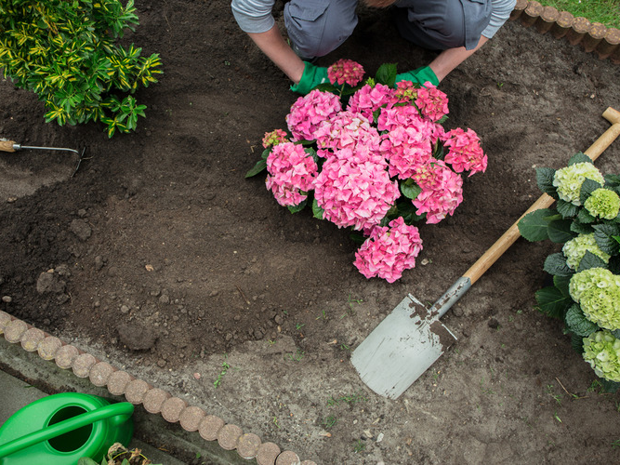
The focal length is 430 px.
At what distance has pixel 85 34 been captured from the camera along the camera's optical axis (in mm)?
1853

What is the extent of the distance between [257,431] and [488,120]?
6.95 ft

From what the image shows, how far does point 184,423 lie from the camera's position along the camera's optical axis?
6.31 ft

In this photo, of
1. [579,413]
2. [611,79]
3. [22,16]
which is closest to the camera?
[22,16]

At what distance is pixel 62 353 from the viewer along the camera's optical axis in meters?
2.00

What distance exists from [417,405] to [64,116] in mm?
2192

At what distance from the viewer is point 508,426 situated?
6.86 feet

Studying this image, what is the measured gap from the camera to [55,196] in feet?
7.49

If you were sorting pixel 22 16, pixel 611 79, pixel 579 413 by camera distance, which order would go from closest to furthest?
pixel 22 16
pixel 579 413
pixel 611 79

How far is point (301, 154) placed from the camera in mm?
1938

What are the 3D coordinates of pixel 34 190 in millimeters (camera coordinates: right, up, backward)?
(-1468, 226, -2302)

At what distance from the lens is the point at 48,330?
2.16 metres

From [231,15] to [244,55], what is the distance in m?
0.28

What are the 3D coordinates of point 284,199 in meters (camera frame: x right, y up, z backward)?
(-0.12, 0.15, -2.01)

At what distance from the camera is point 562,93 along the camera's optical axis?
2.60m

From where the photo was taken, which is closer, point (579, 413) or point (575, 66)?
point (579, 413)

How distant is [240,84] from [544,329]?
212 cm

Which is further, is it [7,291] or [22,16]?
[7,291]

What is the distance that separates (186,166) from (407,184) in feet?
3.95

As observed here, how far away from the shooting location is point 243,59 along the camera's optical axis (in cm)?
254

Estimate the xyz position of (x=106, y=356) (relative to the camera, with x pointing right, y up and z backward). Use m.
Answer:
(-1.00, -0.61, -2.12)

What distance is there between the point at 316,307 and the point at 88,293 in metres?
1.16

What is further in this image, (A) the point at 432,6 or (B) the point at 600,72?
(B) the point at 600,72
